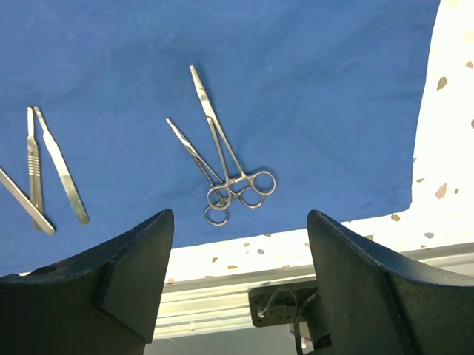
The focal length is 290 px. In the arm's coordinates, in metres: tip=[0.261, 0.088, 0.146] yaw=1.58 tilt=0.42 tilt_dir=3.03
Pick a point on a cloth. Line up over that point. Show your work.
Cloth: pixel (315, 83)
Going straight down, the gripper lands at: (234, 138)
Error right in the image ≈ 0.069 m
Error up in the image ≈ 0.047 m
Image right, in the arm's axes = (cos(yaw), sin(yaw)) = (cos(1.58), sin(1.58)) = (-0.009, 1.000)
Image up, in the arm's axes = (-sin(yaw), cos(yaw)) = (-1.000, -0.009)
Move = error right * image right + error up * image up = 0.069 * (-0.009, 1.000) + 0.047 * (-1.000, -0.009) = (-0.048, 0.069) m
Goal = tip + move = (0.261, 0.088) + (-0.048, 0.069) = (0.213, 0.157) m
Distance to move = sqrt((-0.048)^2 + 0.069^2) = 0.084 m
Already lined up (within 0.02 m)? 0.084 >= 0.02, so no
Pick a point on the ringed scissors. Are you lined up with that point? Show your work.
Ringed scissors: pixel (212, 121)
Going straight down, the gripper lands at: (234, 138)
Error right in the image ≈ -0.019 m
Error up in the image ≈ 0.016 m
Image right, in the arm's axes = (cos(yaw), sin(yaw)) = (cos(1.58), sin(1.58)) = (-0.009, 1.000)
Image up, in the arm's axes = (-sin(yaw), cos(yaw)) = (-1.000, -0.009)
Move = error right * image right + error up * image up = -0.019 * (-0.009, 1.000) + 0.016 * (-1.000, -0.009) = (-0.016, -0.019) m
Goal = tip + move = (0.261, 0.088) + (-0.016, -0.019) = (0.245, 0.069) m
Distance to move = sqrt((-0.016)^2 + (-0.019)^2) = 0.025 m
Lined up (within 0.02 m)? 0.025 >= 0.02, so no
